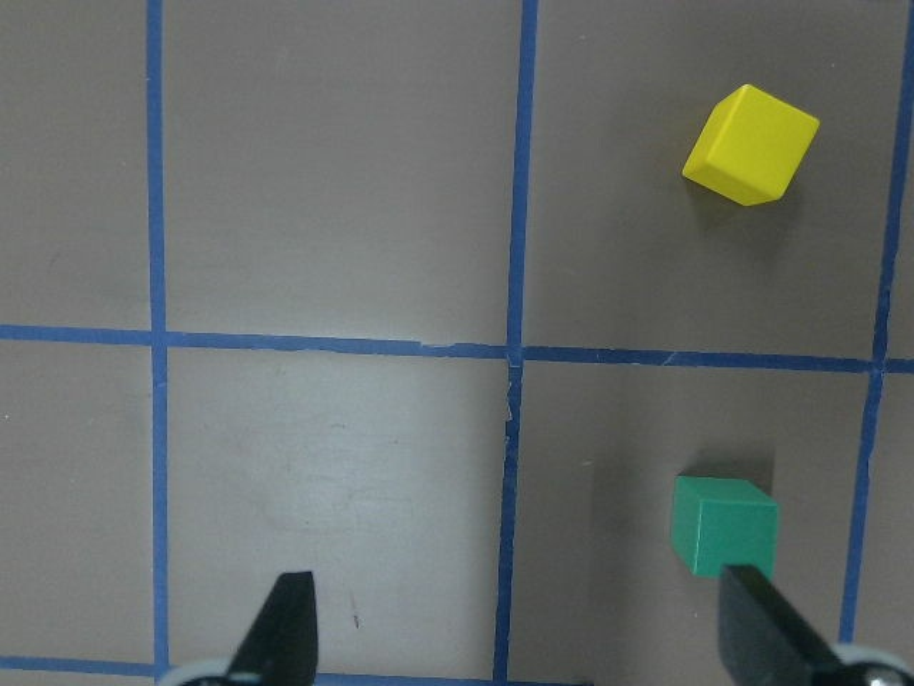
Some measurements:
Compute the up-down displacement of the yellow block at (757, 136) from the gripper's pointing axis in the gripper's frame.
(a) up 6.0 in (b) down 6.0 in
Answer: a
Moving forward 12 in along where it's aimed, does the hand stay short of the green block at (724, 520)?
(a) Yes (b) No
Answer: b
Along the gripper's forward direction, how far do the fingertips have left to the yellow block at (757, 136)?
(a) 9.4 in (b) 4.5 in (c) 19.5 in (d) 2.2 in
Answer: a
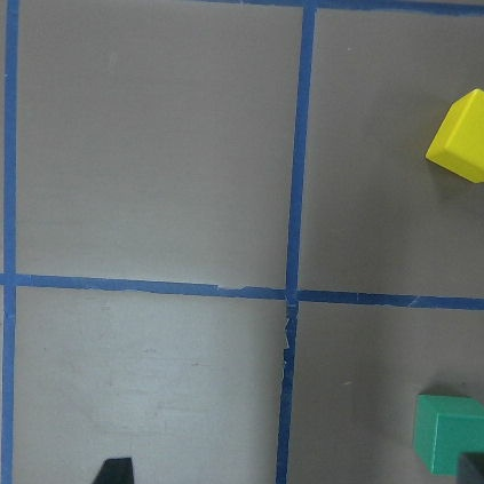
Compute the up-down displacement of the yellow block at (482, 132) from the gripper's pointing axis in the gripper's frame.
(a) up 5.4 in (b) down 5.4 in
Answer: a
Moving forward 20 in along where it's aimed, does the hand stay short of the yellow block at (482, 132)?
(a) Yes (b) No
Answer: b
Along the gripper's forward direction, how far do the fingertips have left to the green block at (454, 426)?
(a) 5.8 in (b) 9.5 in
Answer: b
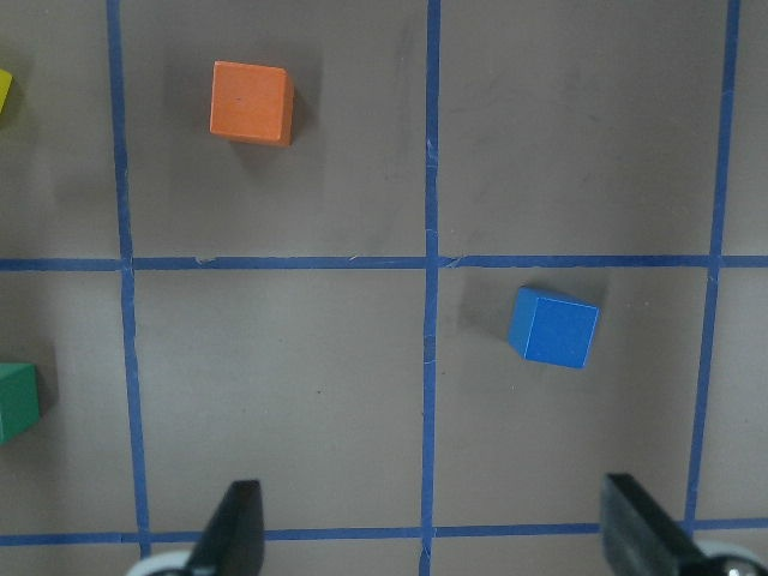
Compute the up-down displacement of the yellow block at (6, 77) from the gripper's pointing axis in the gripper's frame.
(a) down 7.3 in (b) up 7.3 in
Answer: b
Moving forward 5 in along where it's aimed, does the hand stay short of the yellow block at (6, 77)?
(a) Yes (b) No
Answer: a
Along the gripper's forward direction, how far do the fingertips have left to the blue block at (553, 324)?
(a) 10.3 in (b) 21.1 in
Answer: a
